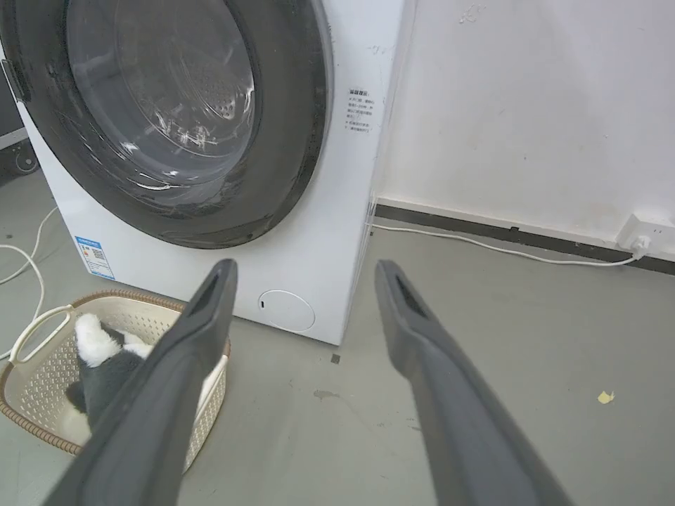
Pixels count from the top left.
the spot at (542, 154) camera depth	36 inches
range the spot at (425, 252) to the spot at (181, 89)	29 inches
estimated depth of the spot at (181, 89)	19 inches
